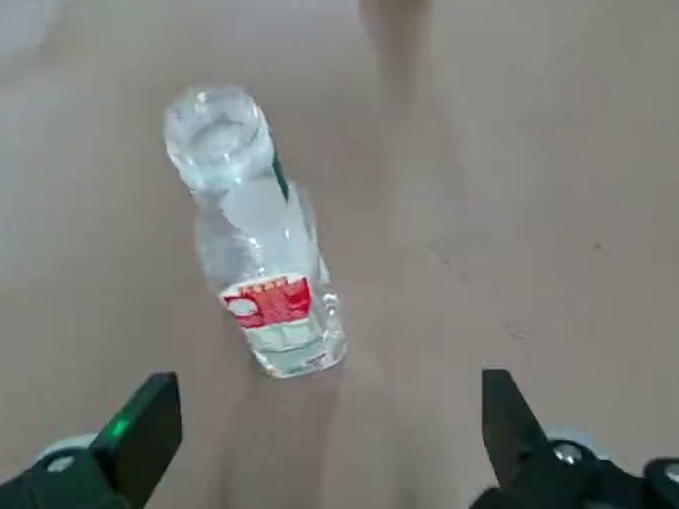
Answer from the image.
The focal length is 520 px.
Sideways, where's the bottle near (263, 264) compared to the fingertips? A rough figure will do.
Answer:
Probably 4 cm to the left.
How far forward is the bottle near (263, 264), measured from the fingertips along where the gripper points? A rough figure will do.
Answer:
Estimated 8 cm.
